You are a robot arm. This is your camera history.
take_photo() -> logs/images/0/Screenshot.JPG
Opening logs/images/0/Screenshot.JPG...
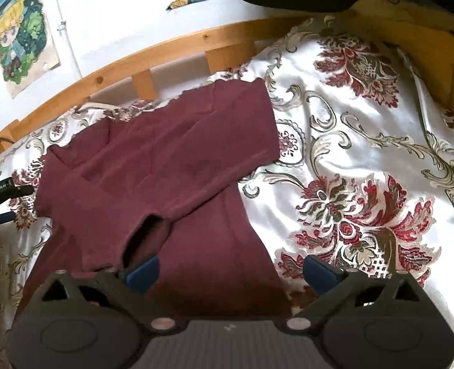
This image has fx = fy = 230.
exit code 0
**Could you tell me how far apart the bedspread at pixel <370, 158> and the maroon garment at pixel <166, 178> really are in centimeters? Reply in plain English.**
26.0 centimeters or so.

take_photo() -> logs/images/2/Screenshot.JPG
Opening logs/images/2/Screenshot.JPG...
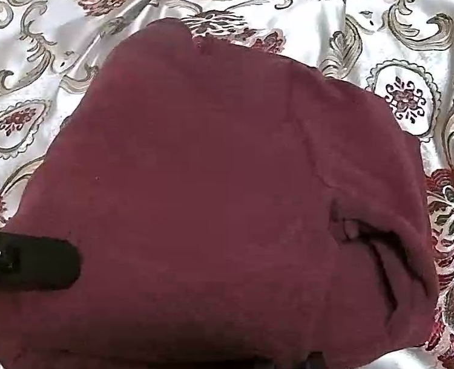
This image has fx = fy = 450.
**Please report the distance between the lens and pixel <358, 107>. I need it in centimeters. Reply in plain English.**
It's 28.6 centimeters away.

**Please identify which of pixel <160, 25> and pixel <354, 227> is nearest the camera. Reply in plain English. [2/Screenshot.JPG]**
Should be pixel <354, 227>.

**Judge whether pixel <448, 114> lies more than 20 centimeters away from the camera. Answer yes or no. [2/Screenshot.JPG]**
yes

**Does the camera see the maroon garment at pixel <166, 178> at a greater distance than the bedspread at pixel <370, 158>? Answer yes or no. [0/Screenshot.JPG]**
yes

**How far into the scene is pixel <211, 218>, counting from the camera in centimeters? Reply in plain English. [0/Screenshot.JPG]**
That's 25.8 centimeters.

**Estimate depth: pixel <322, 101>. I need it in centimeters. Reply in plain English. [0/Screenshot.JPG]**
Maybe 29.1 centimeters.

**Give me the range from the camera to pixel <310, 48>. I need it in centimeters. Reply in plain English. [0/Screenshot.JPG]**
Looks like 33.6 centimeters.

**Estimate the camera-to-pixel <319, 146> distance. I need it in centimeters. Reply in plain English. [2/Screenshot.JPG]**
Its depth is about 25.8 centimeters.

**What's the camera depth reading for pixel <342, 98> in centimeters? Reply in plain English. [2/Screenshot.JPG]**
Around 29.6 centimeters.

